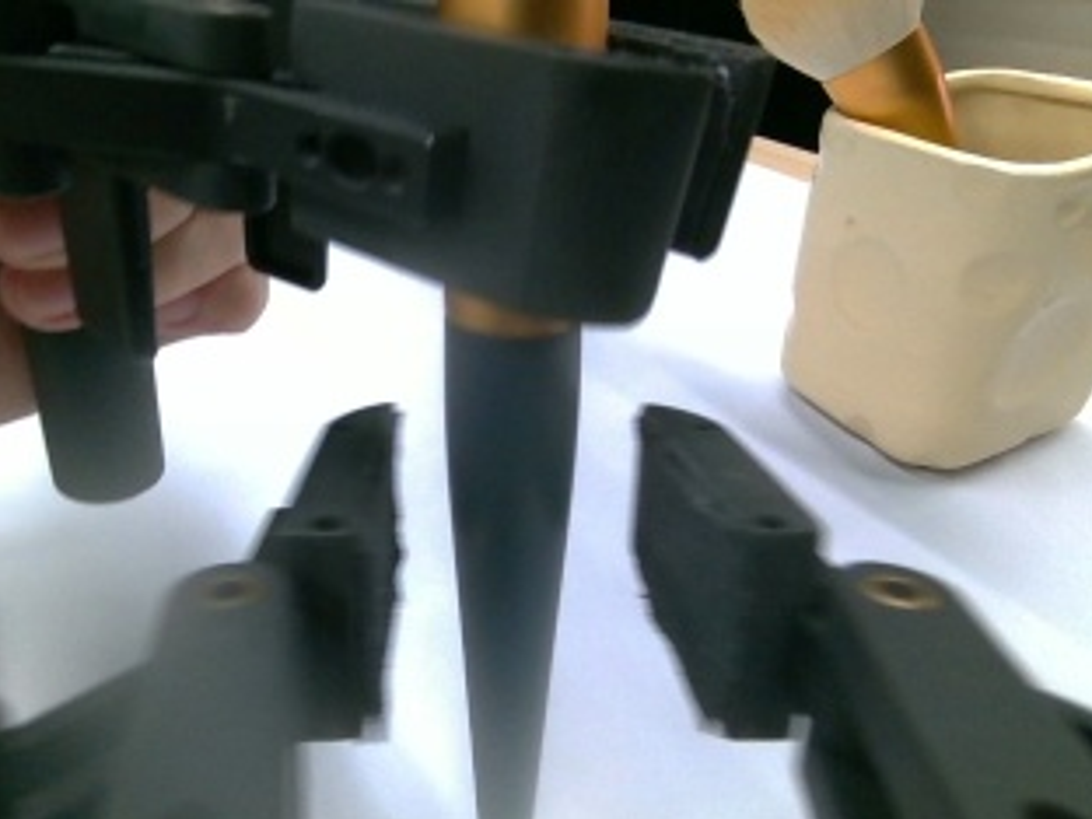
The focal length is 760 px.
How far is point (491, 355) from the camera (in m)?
0.091
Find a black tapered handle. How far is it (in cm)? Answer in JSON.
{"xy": [509, 579], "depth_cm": 8.8}
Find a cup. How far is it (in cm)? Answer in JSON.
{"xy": [978, 285], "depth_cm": 21.4}
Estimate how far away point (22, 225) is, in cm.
11.3
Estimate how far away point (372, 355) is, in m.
0.364
